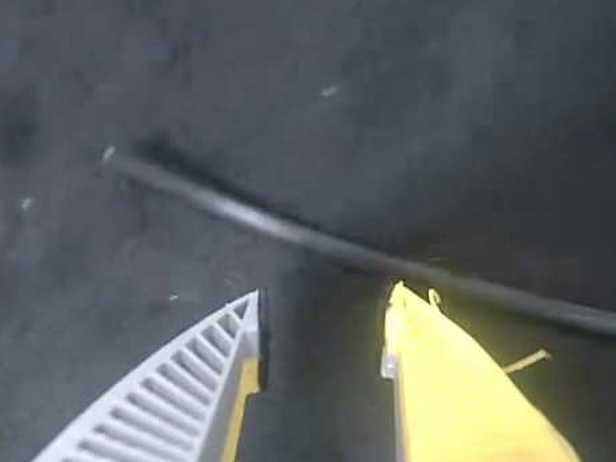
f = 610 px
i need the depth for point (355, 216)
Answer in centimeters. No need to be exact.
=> About 13 cm from the camera.
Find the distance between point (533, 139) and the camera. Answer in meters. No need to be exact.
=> Close to 0.12 m.
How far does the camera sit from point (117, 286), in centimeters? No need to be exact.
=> Roughly 14 cm.
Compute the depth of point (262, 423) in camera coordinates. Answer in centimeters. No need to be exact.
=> I'd say 14 cm.
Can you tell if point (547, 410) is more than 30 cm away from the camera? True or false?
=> false
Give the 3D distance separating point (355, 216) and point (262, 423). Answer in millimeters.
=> Looks like 53 mm.
